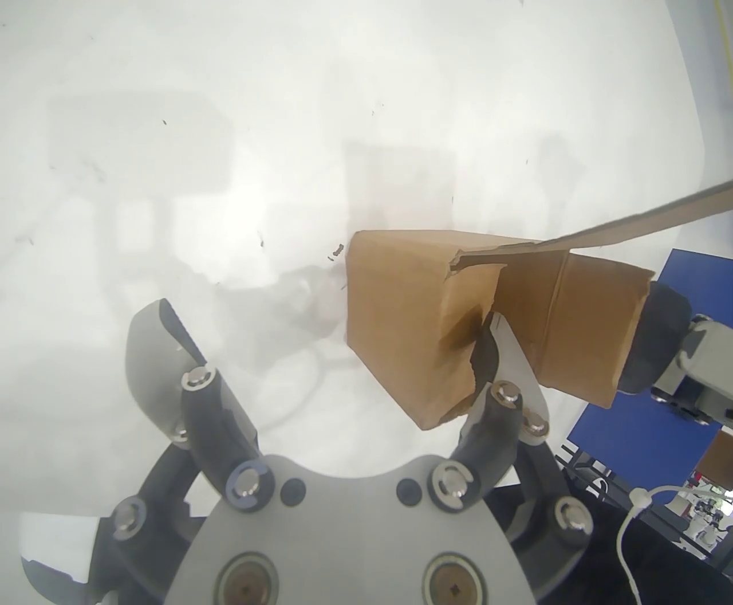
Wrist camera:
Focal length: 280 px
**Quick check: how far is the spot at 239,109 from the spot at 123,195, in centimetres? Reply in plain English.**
Around 6.4 centimetres.

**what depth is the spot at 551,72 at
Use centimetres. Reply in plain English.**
About 18.7 centimetres from the camera.

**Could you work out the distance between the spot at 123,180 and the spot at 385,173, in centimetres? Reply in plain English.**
roughly 13.0 centimetres

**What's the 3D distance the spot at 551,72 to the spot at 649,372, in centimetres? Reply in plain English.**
roughly 21.5 centimetres

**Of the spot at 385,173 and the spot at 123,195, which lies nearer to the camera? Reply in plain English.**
The spot at 123,195 is closer.

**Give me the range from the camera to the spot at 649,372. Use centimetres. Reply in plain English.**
Roughly 12.9 centimetres.

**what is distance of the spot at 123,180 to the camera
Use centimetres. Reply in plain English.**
Depth: 11.2 centimetres.

